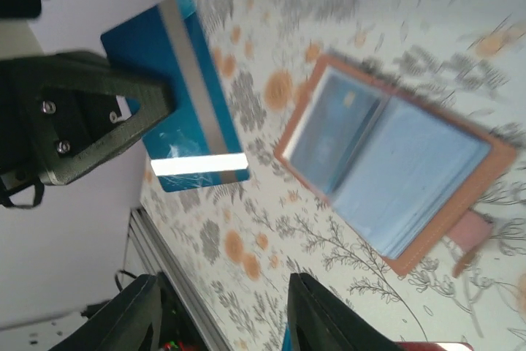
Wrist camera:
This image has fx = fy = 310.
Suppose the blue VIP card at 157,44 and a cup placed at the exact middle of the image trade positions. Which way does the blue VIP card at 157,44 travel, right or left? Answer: right
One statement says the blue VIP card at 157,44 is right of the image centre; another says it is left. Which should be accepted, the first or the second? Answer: the second
